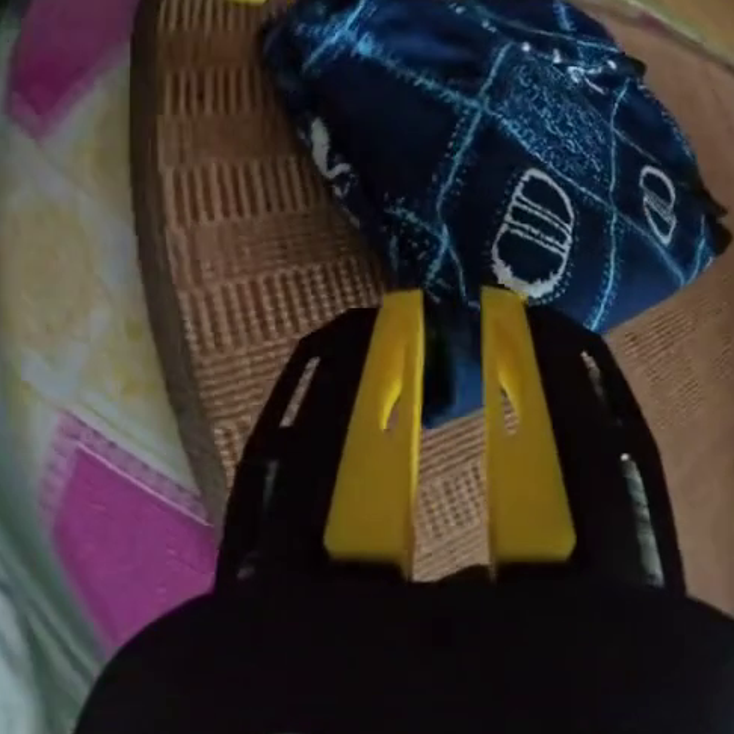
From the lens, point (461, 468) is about 0.277 m away.
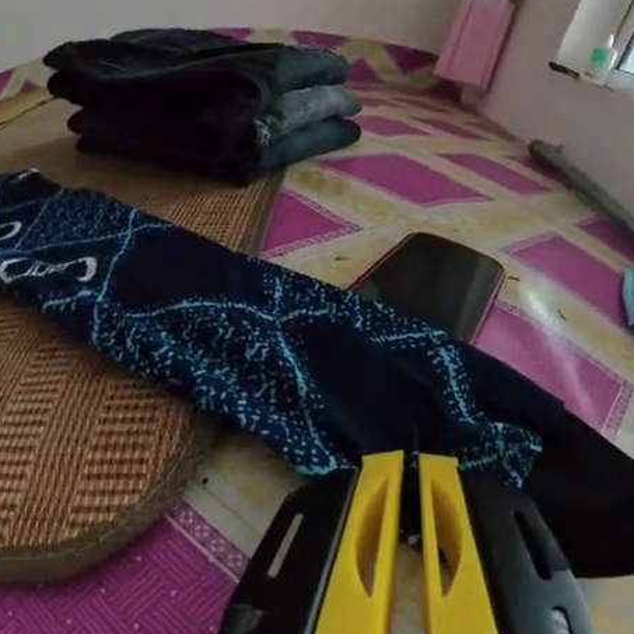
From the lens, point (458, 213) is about 0.581 m away.
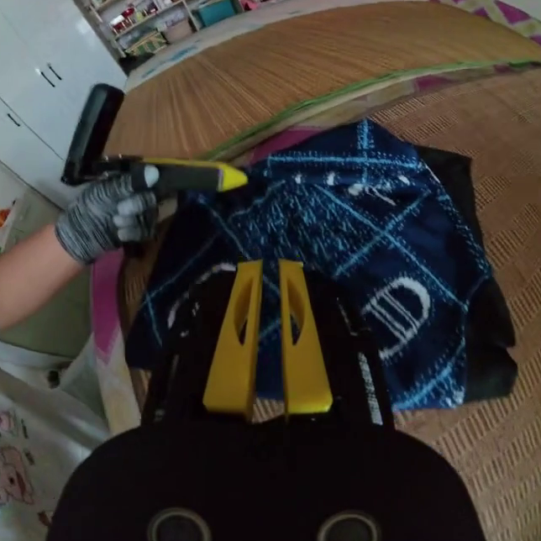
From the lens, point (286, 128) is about 0.352 m away.
